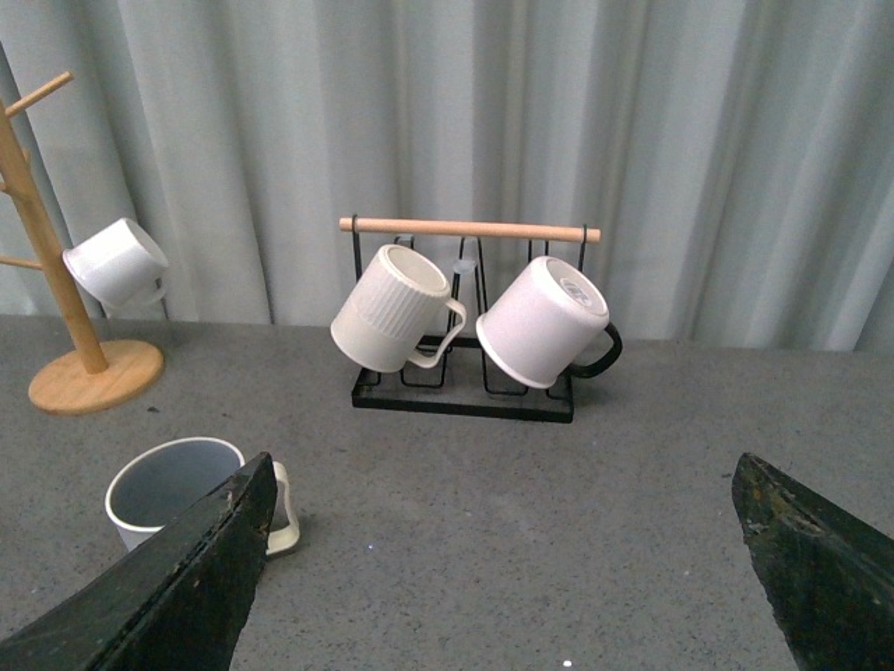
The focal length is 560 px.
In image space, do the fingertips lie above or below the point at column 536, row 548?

In the image, the fingertips are above the point at column 536, row 548.

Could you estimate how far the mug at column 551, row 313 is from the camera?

The distance from the camera to the mug at column 551, row 313 is 46.5 cm.

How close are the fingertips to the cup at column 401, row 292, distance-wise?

Right now, the cup at column 401, row 292 is 39.1 cm from the gripper tips.

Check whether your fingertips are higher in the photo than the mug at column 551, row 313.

No.

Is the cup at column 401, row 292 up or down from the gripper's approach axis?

For pointing at the cup at column 401, row 292, the required vertical shift in gripper coordinates is down.

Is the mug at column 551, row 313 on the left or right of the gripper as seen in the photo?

The lateral correction needed for the mug at column 551, row 313 is to the right.

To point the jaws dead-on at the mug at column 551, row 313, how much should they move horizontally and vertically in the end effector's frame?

The in-plane displacement from the gripper axis to the mug at column 551, row 313 amounts to 7.7 cm right and 14.3 cm down.

